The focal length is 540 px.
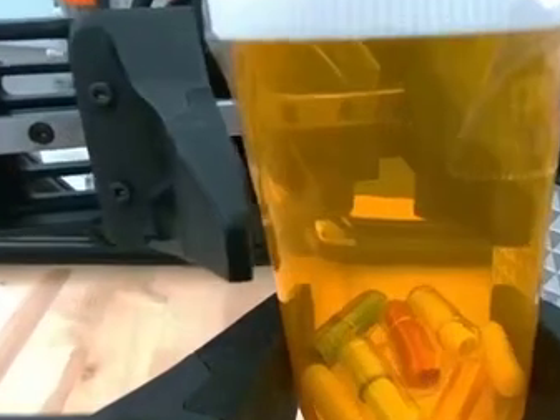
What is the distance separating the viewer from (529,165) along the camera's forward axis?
0.213 ft

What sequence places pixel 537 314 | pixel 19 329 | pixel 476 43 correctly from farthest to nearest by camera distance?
1. pixel 19 329
2. pixel 537 314
3. pixel 476 43

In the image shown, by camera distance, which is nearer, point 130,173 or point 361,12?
point 361,12

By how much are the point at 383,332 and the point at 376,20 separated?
42 mm

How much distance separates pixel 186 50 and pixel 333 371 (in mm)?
82

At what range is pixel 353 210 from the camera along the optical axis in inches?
2.78

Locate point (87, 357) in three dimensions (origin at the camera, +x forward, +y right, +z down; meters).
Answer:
(0.407, -0.138, 0.107)

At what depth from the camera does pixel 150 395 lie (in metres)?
0.065

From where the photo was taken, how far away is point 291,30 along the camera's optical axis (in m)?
0.063

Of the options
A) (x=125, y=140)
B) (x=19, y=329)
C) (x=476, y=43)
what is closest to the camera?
(x=476, y=43)

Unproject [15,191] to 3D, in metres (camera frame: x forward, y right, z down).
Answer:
(0.167, -0.077, -0.005)

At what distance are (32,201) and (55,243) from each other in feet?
1.267

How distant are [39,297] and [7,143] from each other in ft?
1.209

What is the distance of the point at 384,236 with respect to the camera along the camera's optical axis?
7.1cm

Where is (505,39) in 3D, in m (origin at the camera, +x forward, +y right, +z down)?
(0.058, 0.026, -0.019)

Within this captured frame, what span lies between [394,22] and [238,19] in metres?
0.019

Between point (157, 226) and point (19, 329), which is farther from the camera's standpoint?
point (19, 329)

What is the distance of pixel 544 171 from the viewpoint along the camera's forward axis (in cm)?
6.6

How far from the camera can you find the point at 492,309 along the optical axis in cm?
7.4

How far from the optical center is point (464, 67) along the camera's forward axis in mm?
60

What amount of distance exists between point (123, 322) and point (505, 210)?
419 millimetres

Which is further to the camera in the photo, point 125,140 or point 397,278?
point 125,140

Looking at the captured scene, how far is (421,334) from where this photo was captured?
0.074 meters
